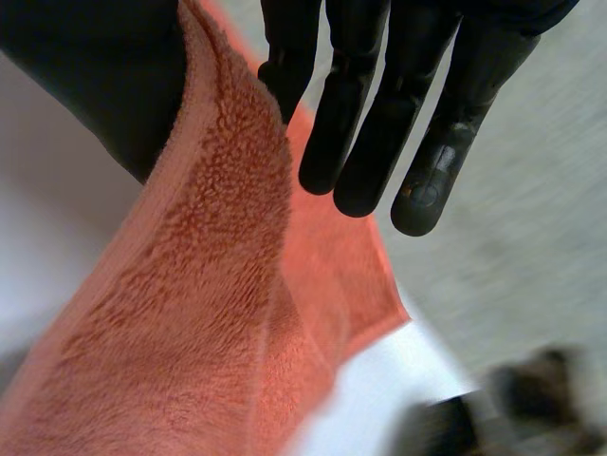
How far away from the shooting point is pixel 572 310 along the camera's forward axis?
526mm

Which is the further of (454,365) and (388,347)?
(454,365)

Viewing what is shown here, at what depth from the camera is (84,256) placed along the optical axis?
0.234 metres

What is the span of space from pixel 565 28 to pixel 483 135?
0.160m

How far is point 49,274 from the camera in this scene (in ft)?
0.694

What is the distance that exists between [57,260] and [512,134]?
0.559 metres

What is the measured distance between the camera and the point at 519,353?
0.563 metres

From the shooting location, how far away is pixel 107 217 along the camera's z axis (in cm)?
26.6

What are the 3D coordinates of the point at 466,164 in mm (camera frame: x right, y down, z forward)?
(247, -89, 555)

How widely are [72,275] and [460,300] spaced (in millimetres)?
541

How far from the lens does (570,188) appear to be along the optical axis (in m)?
0.506

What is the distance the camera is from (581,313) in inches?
20.52

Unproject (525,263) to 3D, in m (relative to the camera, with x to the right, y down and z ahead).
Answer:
(0.330, 0.056, 0.542)

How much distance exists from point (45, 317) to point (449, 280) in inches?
21.32

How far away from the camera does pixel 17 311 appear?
18.8 centimetres

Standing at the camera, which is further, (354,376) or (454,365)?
(454,365)
